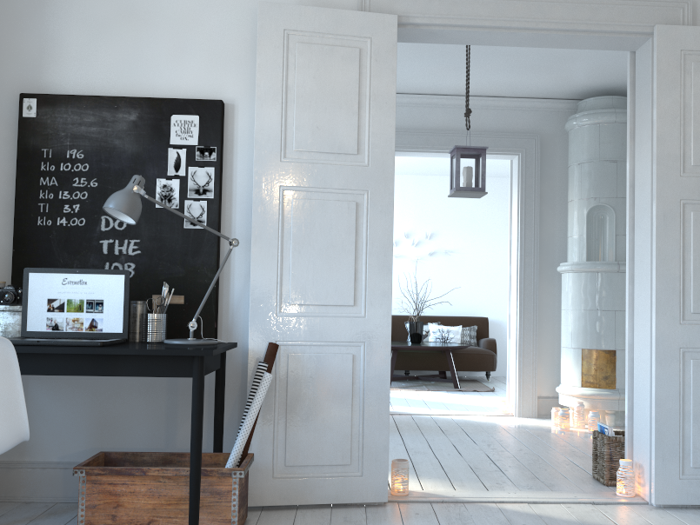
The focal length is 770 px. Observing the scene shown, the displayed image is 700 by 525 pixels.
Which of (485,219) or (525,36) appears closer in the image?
(525,36)

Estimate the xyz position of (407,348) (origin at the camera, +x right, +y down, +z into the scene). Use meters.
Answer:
(0.66, 0.98, 8.81)

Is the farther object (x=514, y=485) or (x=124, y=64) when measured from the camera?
(x=514, y=485)

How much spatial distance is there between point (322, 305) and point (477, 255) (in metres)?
7.43

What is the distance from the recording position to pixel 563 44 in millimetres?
3962

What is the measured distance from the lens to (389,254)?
366 cm

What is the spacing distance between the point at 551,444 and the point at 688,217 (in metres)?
2.23

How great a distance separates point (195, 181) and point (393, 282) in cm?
720

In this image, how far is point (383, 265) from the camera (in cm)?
365

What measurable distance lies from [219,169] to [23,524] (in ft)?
5.77

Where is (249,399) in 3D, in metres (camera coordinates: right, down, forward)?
(-0.44, 0.59, 3.36)

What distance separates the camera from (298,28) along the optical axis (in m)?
3.65

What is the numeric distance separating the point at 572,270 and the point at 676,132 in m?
2.72

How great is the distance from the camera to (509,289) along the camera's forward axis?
7025mm

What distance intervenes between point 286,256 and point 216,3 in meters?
1.30

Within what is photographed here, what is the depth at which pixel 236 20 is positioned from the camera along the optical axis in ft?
12.5

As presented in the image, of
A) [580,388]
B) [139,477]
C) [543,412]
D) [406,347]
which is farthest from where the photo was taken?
[406,347]

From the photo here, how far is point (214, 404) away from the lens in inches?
138

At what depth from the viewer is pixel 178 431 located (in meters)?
3.69

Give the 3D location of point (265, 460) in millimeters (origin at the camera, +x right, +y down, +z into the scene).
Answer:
(-383, 900, 3519)

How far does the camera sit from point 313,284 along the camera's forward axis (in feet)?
11.8

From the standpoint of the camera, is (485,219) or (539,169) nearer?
(539,169)

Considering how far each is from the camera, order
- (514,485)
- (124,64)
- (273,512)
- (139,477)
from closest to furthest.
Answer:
1. (139,477)
2. (273,512)
3. (124,64)
4. (514,485)
